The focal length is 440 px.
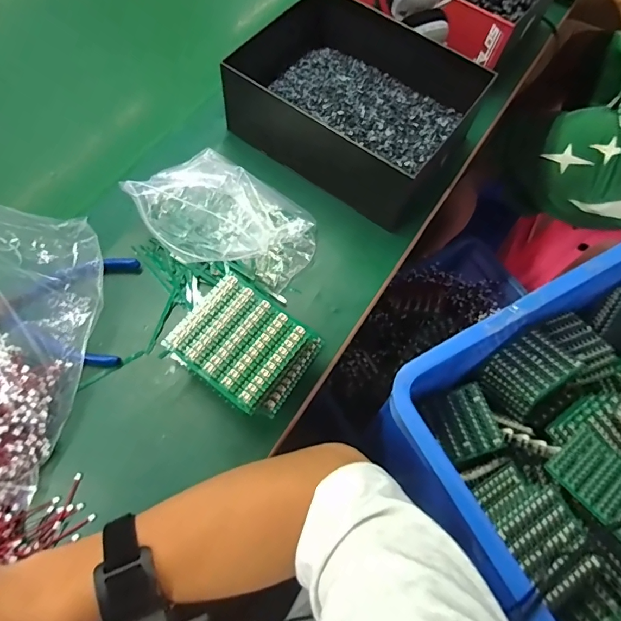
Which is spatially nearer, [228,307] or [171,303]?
[228,307]

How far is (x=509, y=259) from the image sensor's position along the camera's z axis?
118.2cm

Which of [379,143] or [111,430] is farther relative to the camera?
[379,143]

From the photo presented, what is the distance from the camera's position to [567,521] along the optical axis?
438 mm

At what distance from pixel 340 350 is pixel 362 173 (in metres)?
0.223

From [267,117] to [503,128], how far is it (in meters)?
0.625

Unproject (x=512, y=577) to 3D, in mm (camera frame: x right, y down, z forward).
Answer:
(172, 227, 374)

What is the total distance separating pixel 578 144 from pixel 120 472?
0.884m

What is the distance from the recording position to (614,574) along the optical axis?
1.542ft

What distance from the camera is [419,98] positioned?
51.6 cm

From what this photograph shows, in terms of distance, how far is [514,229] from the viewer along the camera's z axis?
1270mm

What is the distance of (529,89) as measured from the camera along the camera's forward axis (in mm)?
1164

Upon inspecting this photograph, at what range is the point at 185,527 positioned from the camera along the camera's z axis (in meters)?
0.296

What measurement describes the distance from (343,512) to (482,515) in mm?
174

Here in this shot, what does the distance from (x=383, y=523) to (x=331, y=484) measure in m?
0.045

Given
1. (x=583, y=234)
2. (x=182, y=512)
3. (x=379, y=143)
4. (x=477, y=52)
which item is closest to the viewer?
(x=182, y=512)

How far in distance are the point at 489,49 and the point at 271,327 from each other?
0.444 m

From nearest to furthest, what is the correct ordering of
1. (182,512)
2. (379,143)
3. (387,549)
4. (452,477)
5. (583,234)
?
1. (387,549)
2. (182,512)
3. (452,477)
4. (379,143)
5. (583,234)

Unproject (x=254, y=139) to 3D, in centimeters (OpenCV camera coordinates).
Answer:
(-6.4, -19.6, 49.8)

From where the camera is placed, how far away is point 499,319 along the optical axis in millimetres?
478

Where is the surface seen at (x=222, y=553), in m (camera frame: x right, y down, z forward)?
(-0.059, 0.162, 0.290)

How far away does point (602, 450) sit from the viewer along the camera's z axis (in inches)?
19.08

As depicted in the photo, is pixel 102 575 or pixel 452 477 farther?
pixel 452 477
